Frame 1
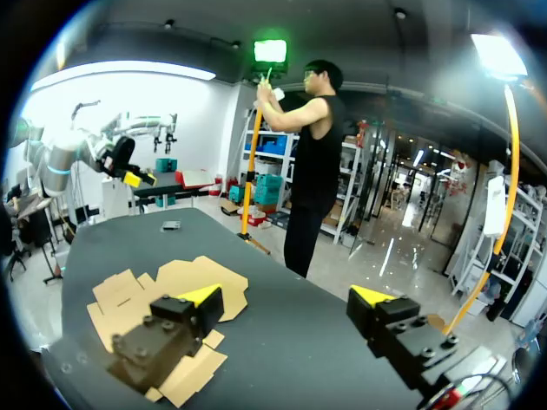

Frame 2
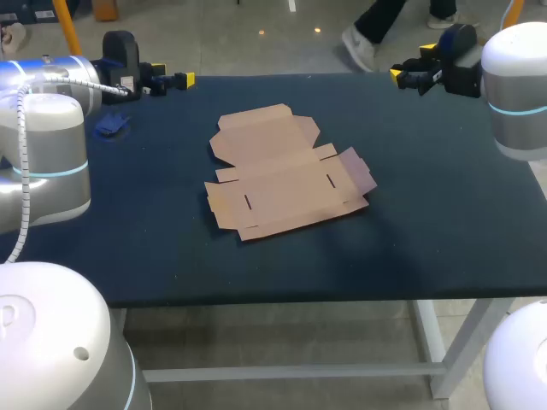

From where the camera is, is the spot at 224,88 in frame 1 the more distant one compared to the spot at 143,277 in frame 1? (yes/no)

Yes

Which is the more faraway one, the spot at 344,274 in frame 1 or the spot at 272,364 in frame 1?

The spot at 344,274 in frame 1

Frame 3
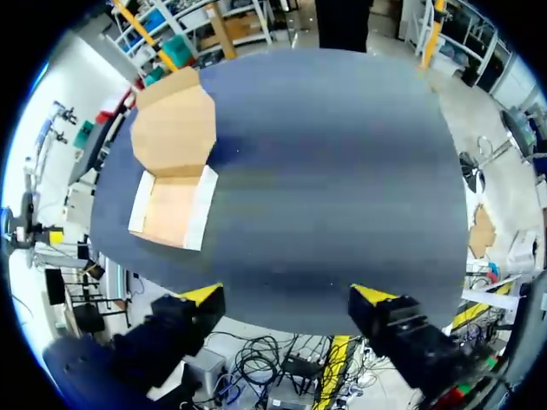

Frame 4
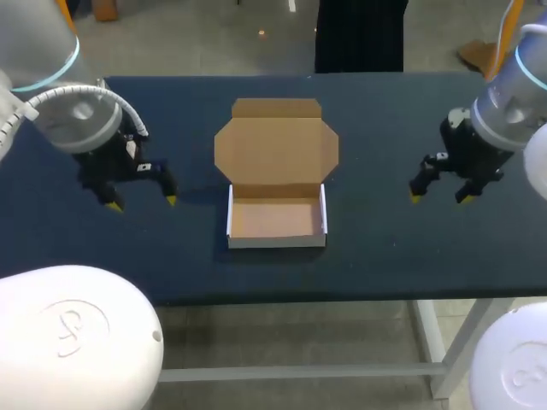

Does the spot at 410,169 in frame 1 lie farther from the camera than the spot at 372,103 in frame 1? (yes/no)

Yes

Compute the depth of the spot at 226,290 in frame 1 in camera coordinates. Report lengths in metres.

0.41m

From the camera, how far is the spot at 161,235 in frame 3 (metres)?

0.33m

